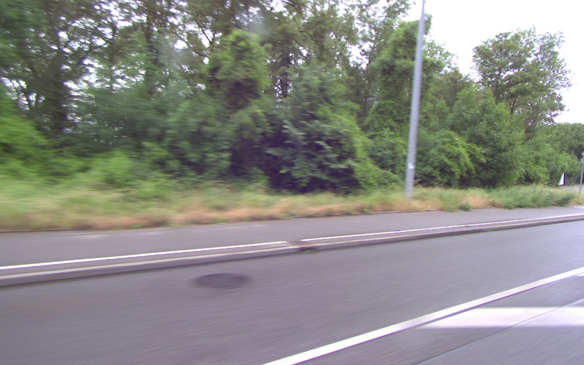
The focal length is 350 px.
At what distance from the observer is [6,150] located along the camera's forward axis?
11426mm

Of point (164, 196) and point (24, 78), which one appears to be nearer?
point (164, 196)

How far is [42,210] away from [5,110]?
688cm

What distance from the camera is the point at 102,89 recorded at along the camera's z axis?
44.3 ft

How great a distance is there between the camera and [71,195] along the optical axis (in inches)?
332

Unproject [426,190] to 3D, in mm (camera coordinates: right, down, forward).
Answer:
(5935, 352, 15714)

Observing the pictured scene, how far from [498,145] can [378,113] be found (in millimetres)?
8486

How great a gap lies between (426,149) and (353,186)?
7.08 m

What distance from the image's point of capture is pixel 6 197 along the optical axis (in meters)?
7.89

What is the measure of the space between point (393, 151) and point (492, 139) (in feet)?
28.2

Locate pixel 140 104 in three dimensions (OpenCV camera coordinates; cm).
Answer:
(-588, -292, 1343)

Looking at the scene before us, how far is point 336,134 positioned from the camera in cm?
1393

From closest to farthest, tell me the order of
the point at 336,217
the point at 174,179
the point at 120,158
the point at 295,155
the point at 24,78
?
the point at 336,217 < the point at 120,158 < the point at 174,179 < the point at 295,155 < the point at 24,78

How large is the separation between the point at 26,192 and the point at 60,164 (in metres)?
4.45

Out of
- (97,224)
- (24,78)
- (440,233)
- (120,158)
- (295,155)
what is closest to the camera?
(97,224)

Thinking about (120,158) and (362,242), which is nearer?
(362,242)

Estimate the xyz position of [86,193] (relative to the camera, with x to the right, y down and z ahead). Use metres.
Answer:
(-5.03, 0.25, 8.45)

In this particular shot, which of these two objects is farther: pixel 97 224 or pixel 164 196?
pixel 164 196

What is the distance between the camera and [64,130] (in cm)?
1549

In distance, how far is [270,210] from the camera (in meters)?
10.2

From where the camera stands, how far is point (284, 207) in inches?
419

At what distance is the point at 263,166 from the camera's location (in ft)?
51.1

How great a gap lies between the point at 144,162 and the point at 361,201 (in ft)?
25.2
